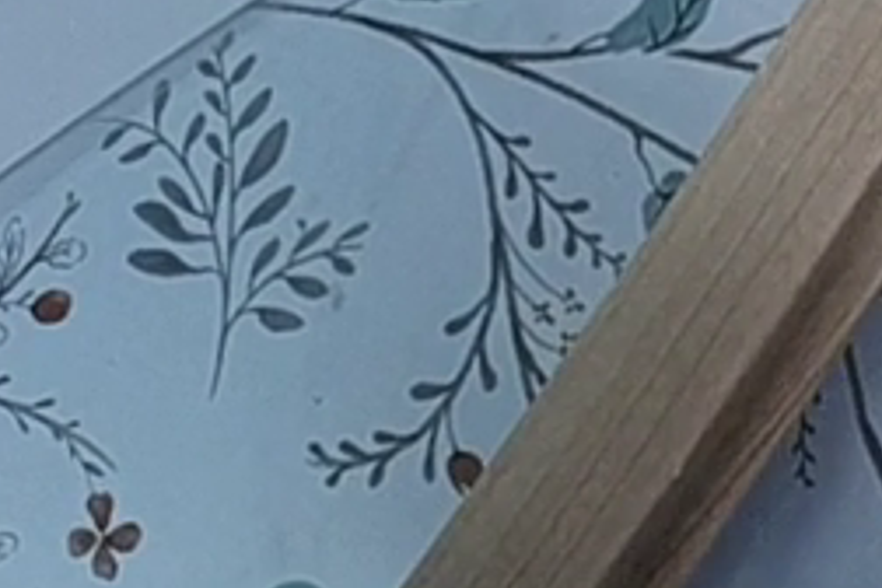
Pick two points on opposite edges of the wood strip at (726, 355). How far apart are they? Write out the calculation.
True span: about 2.4 cm
Opposite edges: (624, 285), (800, 406)
Span in pixels = sqrt((800 - 624)^2 + (406 - 285)^2) = 214 px
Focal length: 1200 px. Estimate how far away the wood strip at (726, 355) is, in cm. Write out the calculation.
Distance = focal length * true span / span in pixels = 1200 * 2.4 / 214 = 13.5 cm
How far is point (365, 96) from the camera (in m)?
0.174
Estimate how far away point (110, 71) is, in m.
0.191
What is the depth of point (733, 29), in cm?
15.9
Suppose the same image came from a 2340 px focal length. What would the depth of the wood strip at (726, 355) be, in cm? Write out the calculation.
Distance = focal length * true span / span in pixels = 2340 * 2.4 / 214 = 26.2 cm
